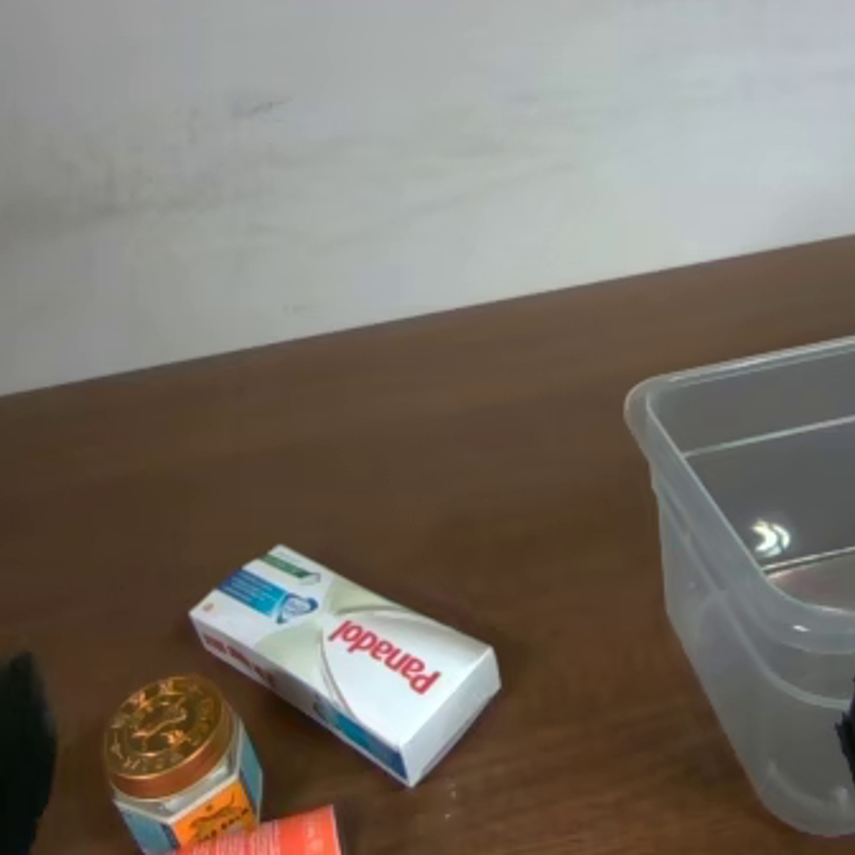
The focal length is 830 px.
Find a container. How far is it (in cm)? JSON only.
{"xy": [181, 762], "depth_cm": 23.9}
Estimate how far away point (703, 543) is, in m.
0.237
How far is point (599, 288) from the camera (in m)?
0.626
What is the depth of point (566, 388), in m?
0.505
